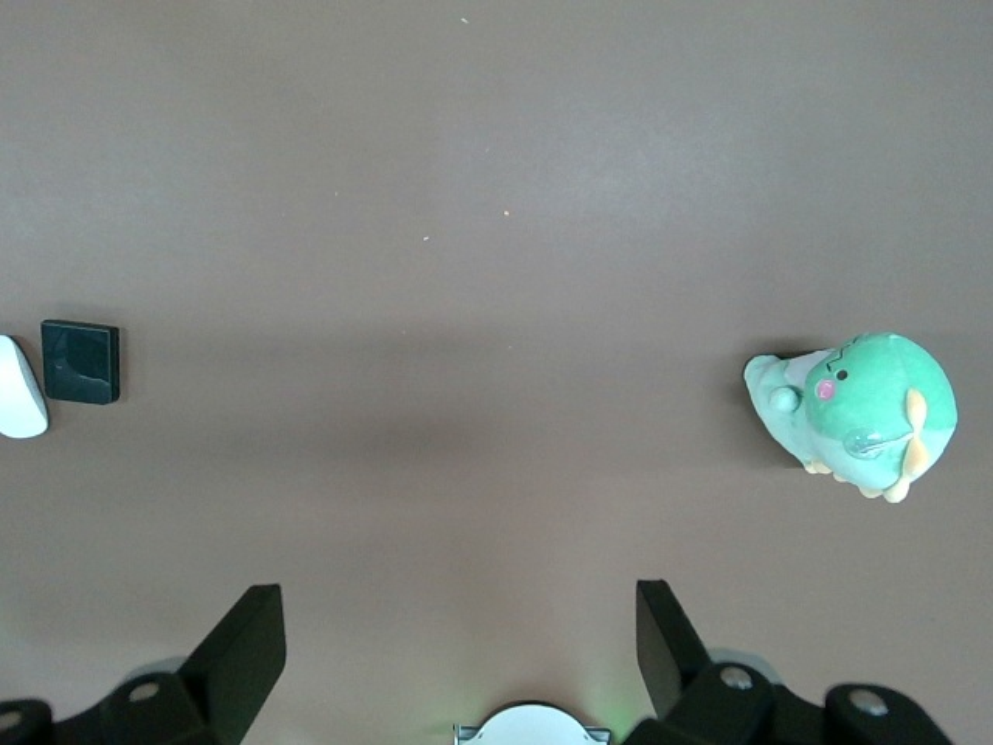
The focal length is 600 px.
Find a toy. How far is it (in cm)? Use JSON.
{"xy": [863, 412], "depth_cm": 44.7}
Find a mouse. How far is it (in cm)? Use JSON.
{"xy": [22, 404], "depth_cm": 62.6}
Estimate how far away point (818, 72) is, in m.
0.550
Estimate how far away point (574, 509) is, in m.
0.651
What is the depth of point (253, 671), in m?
0.131
